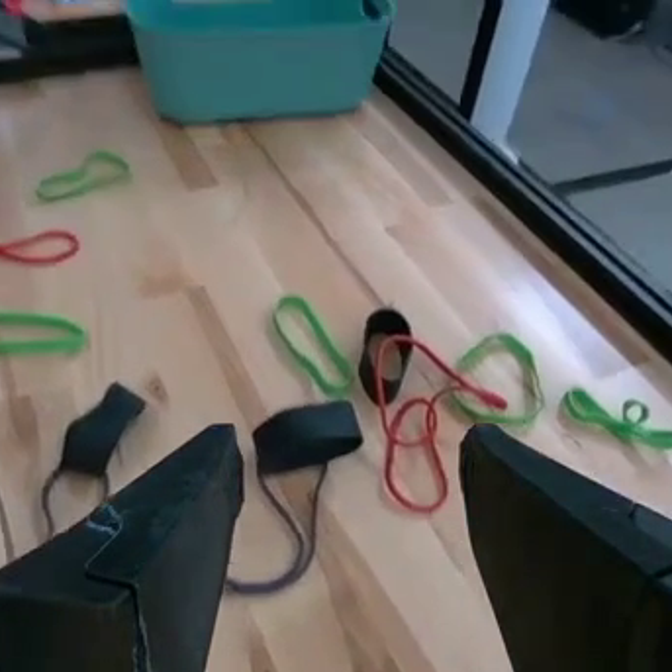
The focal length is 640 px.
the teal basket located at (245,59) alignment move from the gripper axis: Left by 5 centimeters; up by 9 centimeters.
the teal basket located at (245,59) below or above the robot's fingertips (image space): Above.
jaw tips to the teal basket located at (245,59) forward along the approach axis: 41 centimeters.
